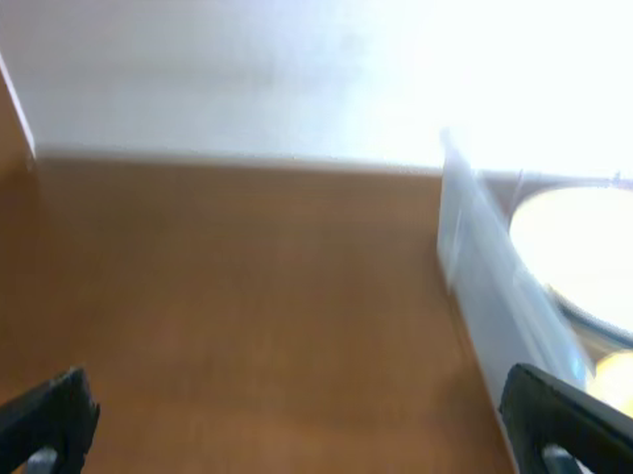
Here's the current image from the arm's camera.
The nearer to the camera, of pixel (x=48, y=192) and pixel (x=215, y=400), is pixel (x=215, y=400).
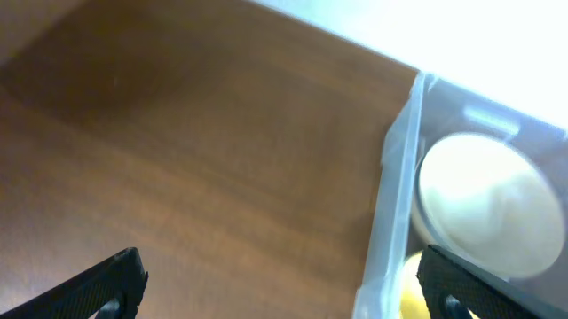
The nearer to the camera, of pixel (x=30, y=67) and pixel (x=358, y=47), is pixel (x=30, y=67).
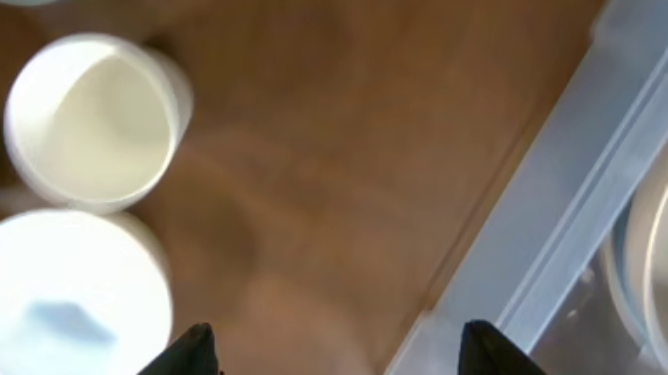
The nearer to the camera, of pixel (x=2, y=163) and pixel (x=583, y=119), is pixel (x=583, y=119).
